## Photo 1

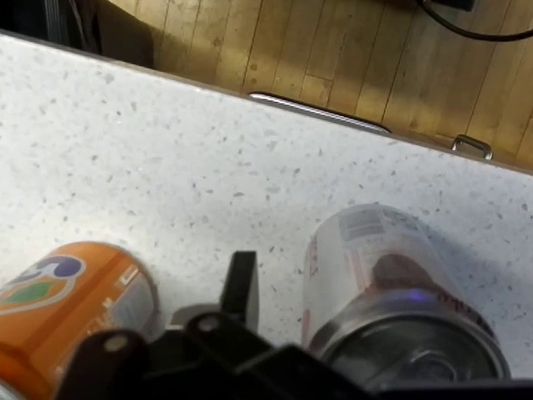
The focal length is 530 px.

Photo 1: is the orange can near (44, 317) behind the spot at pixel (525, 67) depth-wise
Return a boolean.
false

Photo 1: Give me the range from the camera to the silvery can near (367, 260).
approx. 159mm

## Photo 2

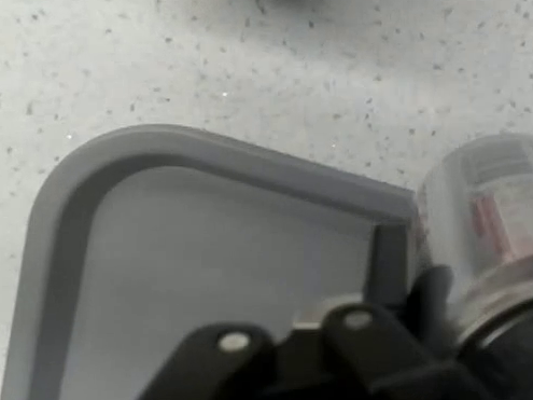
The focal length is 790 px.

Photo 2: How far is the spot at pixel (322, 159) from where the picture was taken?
approx. 317mm

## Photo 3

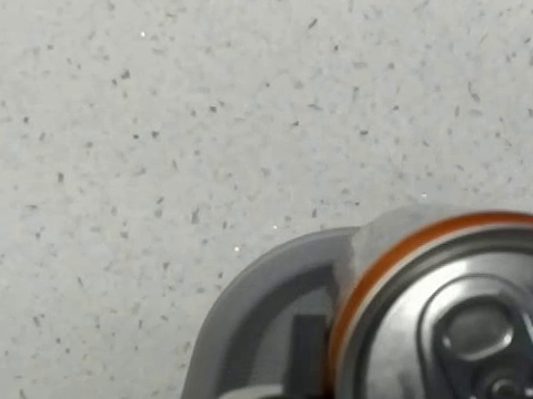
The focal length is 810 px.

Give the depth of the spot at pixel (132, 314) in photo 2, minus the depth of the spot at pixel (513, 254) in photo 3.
222mm

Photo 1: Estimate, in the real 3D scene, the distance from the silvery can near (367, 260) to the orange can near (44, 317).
approx. 101mm

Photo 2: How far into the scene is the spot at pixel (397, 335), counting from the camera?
approx. 118mm

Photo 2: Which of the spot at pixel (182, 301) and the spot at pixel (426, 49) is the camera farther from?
the spot at pixel (182, 301)

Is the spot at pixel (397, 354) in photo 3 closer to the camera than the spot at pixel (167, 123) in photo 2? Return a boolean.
true

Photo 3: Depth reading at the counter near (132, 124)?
approx. 278mm

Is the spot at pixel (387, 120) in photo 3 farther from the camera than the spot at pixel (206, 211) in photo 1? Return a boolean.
true

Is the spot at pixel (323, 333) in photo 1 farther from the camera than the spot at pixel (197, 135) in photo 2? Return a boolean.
false

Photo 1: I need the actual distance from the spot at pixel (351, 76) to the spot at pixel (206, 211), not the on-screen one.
approx. 837mm

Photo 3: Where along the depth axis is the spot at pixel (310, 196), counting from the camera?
approx. 275mm

